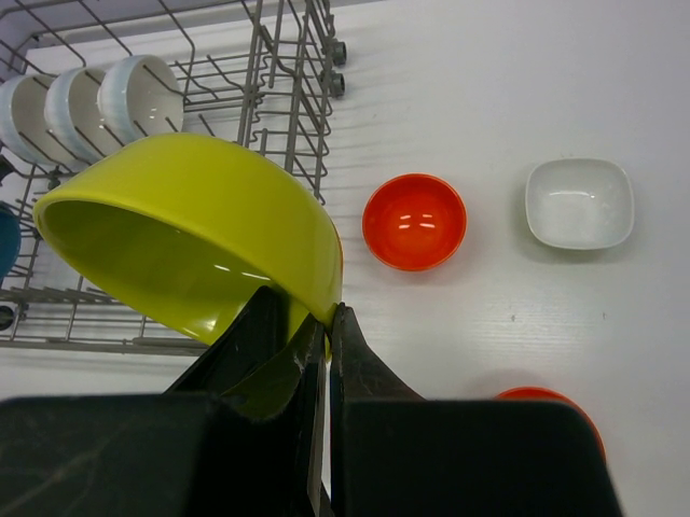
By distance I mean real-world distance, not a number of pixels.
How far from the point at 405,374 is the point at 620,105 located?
40.3 cm

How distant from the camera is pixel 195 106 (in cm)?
62.3

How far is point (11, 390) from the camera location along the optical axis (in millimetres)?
588

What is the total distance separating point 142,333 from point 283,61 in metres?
0.42

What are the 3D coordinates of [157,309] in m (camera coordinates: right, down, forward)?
(-0.088, 0.023, 0.198)

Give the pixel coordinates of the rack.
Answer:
(270,74)

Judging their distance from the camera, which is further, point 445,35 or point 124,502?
point 445,35

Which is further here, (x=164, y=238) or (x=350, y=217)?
(x=350, y=217)

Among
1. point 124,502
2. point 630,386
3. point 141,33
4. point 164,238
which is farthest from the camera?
point 141,33

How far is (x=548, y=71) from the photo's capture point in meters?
0.53

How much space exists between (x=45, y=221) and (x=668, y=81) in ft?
2.04

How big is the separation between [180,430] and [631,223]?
0.49 meters

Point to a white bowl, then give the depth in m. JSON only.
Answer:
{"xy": [579, 203], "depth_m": 0.469}

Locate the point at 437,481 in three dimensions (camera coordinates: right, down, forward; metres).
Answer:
(0.006, 0.015, 0.029)

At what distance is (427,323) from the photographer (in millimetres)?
483

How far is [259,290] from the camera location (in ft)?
0.65

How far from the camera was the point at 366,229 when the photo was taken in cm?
47.2

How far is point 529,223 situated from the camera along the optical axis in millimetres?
450

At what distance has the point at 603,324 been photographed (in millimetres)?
442
